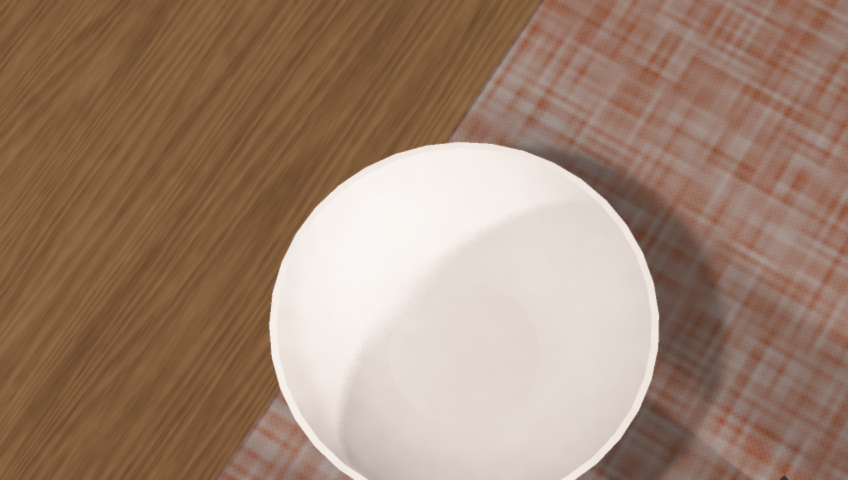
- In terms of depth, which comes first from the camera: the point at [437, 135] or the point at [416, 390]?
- the point at [416, 390]
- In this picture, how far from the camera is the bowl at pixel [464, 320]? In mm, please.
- roughly 789 millimeters
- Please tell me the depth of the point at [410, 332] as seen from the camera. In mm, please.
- roughly 788 millimeters
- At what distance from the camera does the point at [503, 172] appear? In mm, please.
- roughly 777 millimeters
